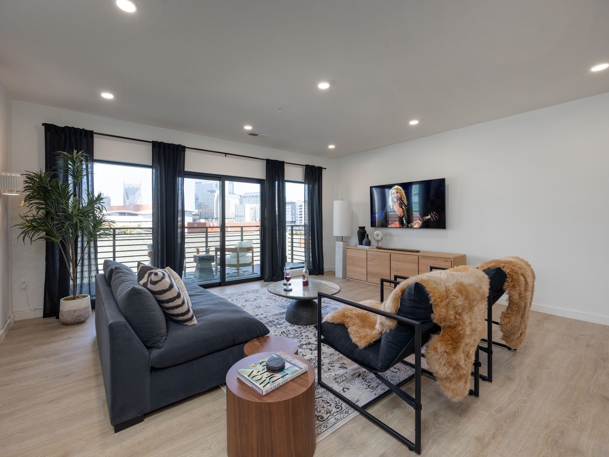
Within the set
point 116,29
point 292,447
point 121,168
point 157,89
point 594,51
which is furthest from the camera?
point 121,168

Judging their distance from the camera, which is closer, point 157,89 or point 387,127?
point 157,89

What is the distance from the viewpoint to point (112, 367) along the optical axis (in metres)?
1.55

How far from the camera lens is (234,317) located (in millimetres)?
2172

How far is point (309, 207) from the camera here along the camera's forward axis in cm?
612

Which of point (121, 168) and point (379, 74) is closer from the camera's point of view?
point (379, 74)

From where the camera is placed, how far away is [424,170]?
16.4 ft

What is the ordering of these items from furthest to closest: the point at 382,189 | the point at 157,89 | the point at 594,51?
the point at 382,189 → the point at 157,89 → the point at 594,51

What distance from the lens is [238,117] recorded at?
3.94 metres

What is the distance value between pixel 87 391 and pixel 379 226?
4817 millimetres

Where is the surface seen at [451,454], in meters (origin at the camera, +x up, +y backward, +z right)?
(-1.16, -1.51, 0.75)

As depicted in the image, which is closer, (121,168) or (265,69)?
(265,69)

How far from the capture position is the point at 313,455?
1473mm

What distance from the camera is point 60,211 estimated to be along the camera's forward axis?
3178 millimetres

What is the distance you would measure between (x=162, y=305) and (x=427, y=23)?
2.76 meters

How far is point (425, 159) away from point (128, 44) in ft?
14.5

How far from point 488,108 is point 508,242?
182 cm

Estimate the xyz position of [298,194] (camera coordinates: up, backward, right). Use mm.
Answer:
(744, -6186, -130)

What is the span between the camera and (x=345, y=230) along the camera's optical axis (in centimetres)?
593

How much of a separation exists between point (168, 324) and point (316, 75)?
2.57 meters

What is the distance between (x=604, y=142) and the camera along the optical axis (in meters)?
3.39

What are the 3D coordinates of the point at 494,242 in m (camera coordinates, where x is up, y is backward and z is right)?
(-0.20, -4.25, 2.73)

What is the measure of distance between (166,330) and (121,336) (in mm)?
314
